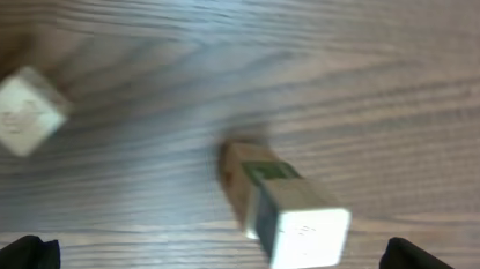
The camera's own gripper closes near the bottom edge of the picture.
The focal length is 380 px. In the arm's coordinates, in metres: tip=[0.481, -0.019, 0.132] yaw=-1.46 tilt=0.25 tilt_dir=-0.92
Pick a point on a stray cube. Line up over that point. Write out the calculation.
Stray cube: pixel (23, 111)
Where the gripper would land: (155, 109)
Error right in the picture ≈ -0.064 m
Error up in the picture ≈ 0.011 m
Picture right, in the arm's axes = (cos(yaw), sin(yaw)) = (cos(-1.46), sin(-1.46)) = (0.111, -0.994)
Picture up, in the arm's axes = (-sin(yaw), cos(yaw)) = (0.994, 0.111)
Move = error right × picture right + error up × picture up = -0.064 × (0.111, -0.994) + 0.011 × (0.994, 0.111) = (0.004, 0.065) m
Goal = tip + move = (0.481, -0.019) + (0.004, 0.065) = (0.485, 0.046) m
Length of the move = √(0.004² + 0.065²) = 0.065 m
Lined up already (within 0.02 m)? 0.065 ≥ 0.02, so no
